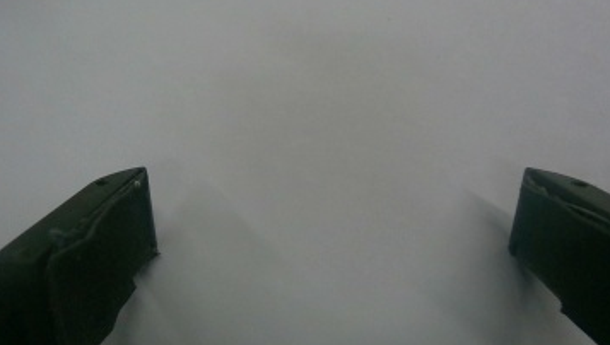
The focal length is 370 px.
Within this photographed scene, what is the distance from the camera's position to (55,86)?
0.438 ft

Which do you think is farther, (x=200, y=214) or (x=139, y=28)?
(x=139, y=28)

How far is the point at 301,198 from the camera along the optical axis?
12.1 centimetres

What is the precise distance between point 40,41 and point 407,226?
0.154m

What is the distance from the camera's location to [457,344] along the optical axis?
0.104 m

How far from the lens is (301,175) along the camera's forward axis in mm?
124

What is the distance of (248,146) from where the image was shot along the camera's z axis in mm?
128

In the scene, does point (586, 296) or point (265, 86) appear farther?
point (265, 86)

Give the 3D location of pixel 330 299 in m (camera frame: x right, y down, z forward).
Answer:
(0.007, 0.036, 0.108)

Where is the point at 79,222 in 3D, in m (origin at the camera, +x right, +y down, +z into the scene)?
(-0.039, 0.009, 0.063)

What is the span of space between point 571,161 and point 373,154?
0.225 ft

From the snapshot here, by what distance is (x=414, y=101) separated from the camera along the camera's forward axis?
136 mm

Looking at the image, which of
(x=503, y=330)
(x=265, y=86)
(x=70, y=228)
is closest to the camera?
(x=70, y=228)

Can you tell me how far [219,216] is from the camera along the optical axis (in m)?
0.118

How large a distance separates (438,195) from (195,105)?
90mm

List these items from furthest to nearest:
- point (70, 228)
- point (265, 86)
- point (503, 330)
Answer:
1. point (265, 86)
2. point (503, 330)
3. point (70, 228)

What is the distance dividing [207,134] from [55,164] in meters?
0.051

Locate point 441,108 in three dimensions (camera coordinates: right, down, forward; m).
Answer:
(0.050, -0.024, 0.136)

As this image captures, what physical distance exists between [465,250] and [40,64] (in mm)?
165

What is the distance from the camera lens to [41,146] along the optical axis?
0.124 metres

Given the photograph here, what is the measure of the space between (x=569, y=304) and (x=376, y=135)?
0.239ft

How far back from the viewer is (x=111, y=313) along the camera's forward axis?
0.238 feet

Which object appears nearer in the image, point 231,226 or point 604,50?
point 231,226
